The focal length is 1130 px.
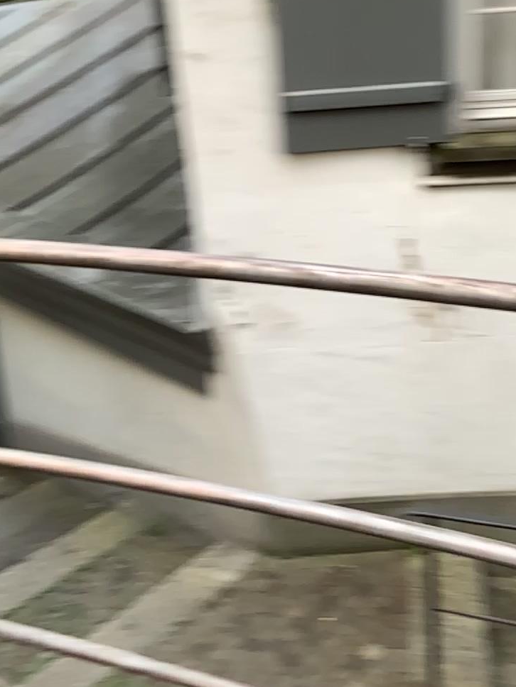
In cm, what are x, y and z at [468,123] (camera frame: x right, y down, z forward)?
(83, -87, 441)

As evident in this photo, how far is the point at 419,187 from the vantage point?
14.7 ft

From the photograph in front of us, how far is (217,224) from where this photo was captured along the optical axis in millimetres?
4598

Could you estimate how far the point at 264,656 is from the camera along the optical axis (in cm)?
459

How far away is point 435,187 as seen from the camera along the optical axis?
14.7 feet

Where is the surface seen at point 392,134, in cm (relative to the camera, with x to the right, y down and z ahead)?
(53, -81, 435)

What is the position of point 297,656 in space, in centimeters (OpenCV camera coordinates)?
(15, 122, 459)

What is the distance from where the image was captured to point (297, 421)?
4994 mm

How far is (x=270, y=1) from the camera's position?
4082 mm

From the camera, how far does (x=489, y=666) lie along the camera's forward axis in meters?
4.59

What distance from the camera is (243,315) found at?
190 inches

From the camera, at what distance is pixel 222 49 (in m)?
4.21
